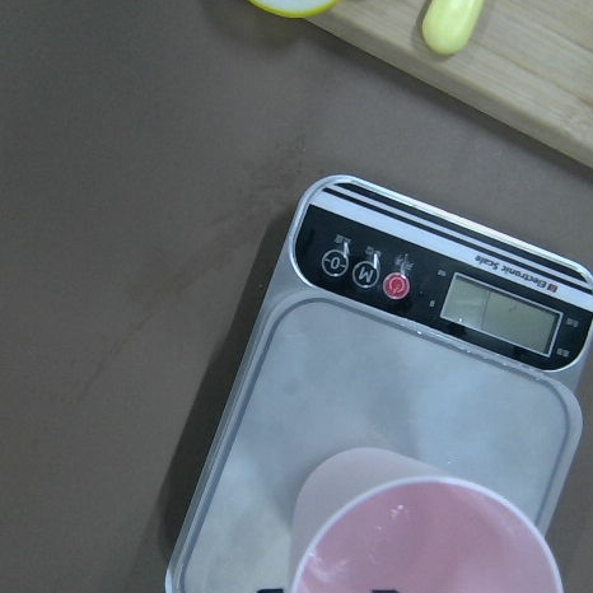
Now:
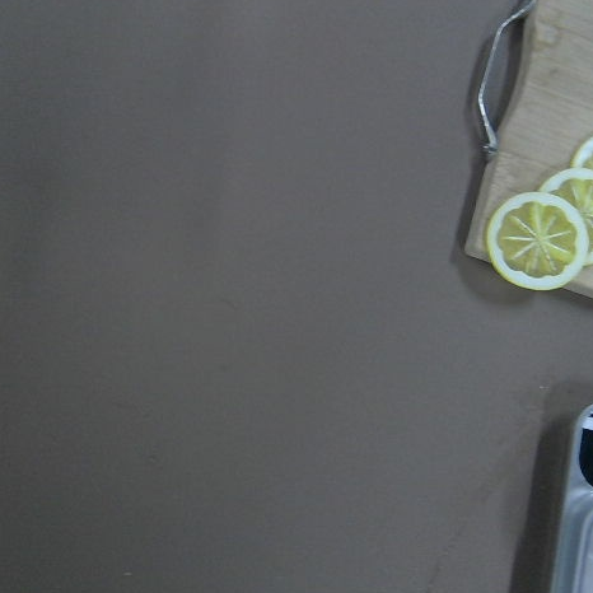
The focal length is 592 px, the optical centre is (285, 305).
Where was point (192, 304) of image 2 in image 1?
out of view
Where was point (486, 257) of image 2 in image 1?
out of view
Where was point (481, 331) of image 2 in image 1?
[215, 75]
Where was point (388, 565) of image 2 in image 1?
[39, 350]
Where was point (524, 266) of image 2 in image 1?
out of view
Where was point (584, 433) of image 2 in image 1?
[310, 210]
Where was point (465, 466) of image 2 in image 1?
[162, 243]
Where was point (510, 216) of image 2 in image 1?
out of view
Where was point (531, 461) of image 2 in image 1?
[253, 251]
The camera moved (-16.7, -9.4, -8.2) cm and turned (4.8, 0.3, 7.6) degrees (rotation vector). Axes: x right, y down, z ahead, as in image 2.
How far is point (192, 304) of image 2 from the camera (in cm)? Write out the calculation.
Same point in image 1: out of view, so can't triangulate
Depth by eye ≈ 34.9 cm
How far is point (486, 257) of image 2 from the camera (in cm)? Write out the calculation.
Same point in image 1: out of view, so can't triangulate
Depth by eye ≈ 35.5 cm
